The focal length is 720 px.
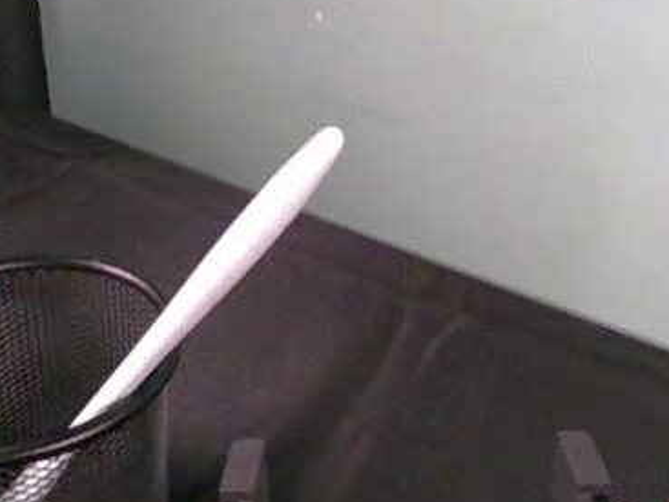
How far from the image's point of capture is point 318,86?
0.806 meters

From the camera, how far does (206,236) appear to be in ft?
1.477

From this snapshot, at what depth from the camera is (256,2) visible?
31.20 inches

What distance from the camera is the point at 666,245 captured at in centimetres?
70.5

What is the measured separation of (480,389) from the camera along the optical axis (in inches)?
14.58

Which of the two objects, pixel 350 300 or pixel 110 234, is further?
pixel 110 234

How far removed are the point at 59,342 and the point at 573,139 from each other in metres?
0.565

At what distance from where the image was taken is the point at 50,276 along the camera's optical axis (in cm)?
25.3

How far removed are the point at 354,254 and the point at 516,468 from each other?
0.529ft

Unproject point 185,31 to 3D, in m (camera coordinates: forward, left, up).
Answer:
(0.858, 0.181, 0.265)

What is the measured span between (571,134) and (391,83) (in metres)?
0.197

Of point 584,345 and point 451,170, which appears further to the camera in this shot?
point 451,170

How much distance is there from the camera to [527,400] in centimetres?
36.7

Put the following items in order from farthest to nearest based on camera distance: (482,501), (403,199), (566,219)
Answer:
1. (403,199)
2. (566,219)
3. (482,501)

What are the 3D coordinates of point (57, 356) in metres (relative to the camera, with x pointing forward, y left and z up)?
(0.265, 0.099, -0.038)

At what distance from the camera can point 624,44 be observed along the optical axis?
0.630 metres

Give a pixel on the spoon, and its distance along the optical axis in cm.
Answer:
(192, 303), 19.2 cm

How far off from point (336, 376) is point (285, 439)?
0.146 feet
